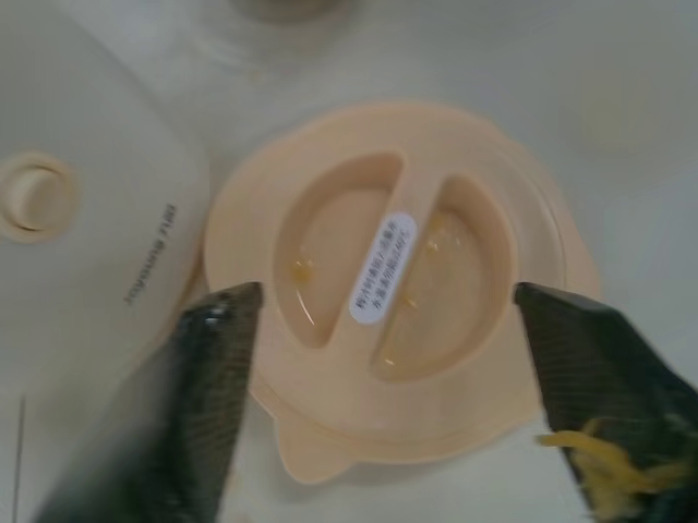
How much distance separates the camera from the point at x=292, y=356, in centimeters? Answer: 14.4 centimeters
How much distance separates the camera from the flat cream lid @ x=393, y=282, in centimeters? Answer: 14.2 centimeters
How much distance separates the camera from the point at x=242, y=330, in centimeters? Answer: 8.7 centimeters
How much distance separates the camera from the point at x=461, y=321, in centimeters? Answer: 14.7 centimeters
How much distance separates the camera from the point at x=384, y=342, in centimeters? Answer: 14.5 centimeters
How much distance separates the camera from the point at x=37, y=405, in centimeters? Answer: 17.8 centimeters
